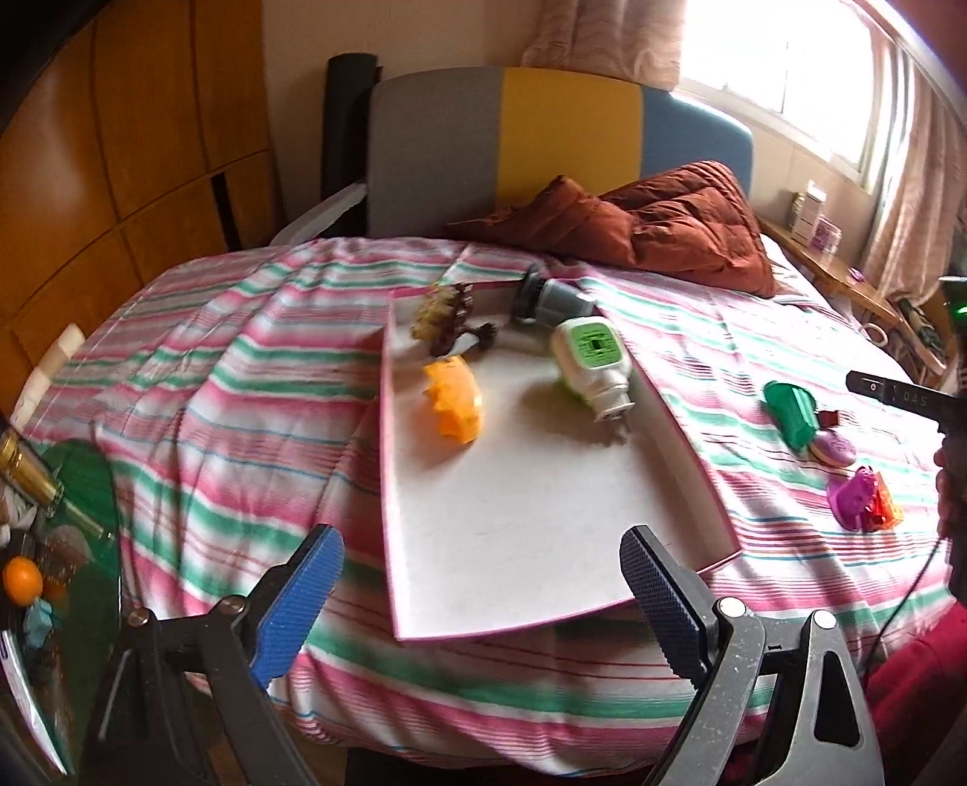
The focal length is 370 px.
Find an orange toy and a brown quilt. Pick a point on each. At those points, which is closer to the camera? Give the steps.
Orange toy: at (454, 394), depth: about 24.3 cm
Brown quilt: at (686, 222), depth: about 44.4 cm
Compare the depths: 24.3 < 44.4
Closer: orange toy
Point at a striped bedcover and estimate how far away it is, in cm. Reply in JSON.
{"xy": [226, 394], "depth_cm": 29.1}
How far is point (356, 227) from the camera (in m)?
0.97
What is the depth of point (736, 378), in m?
0.32
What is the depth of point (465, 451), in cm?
24.6
